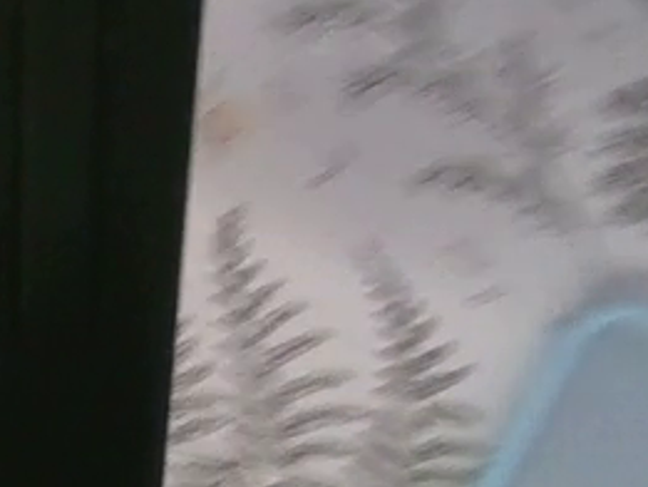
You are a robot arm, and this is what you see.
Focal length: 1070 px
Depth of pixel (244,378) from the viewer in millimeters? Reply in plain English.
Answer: The depth at pixel (244,378) is 228 millimeters.
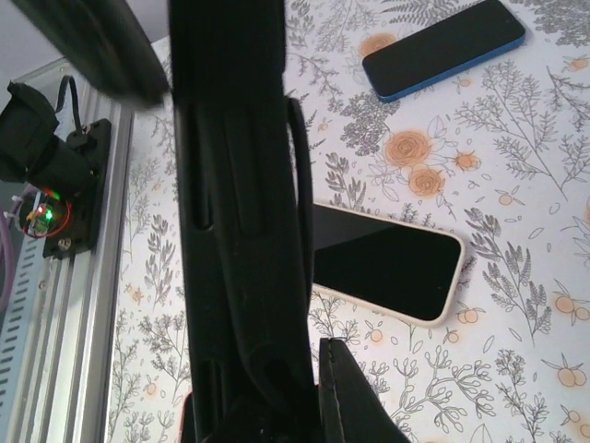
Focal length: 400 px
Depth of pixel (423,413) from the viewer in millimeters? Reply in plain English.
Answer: The depth at pixel (423,413) is 266 millimeters.
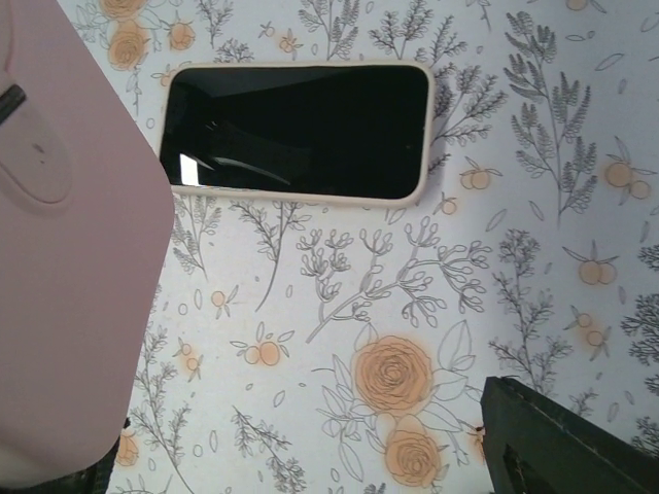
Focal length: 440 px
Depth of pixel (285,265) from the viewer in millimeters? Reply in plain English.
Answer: The depth at pixel (285,265) is 241 millimeters.
